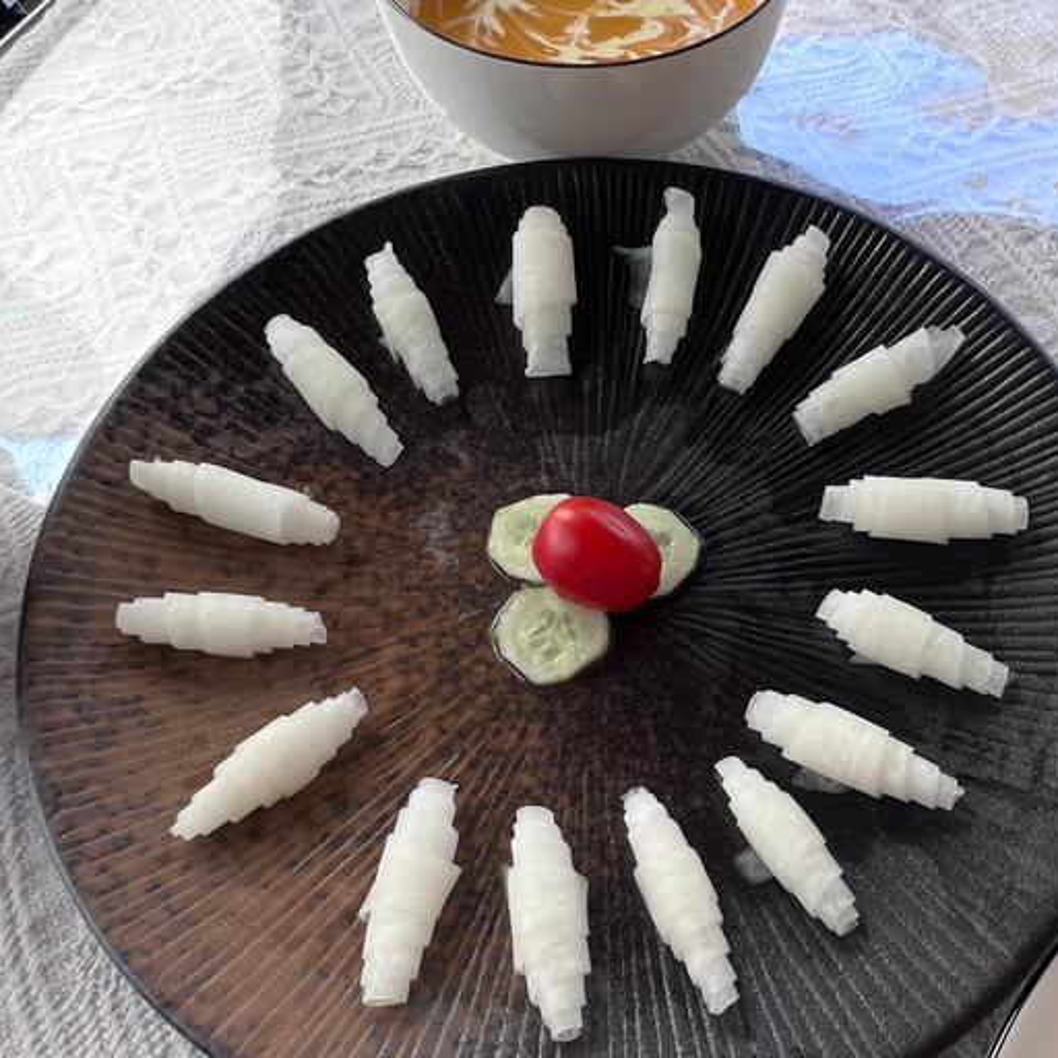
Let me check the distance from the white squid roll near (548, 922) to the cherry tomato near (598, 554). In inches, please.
3.6 inches.

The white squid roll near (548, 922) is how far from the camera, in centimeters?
36.3 centimeters.

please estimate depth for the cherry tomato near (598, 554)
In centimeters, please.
40.3 centimeters.

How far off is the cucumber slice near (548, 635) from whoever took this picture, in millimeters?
416 millimeters.

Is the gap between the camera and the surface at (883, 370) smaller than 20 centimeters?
No.

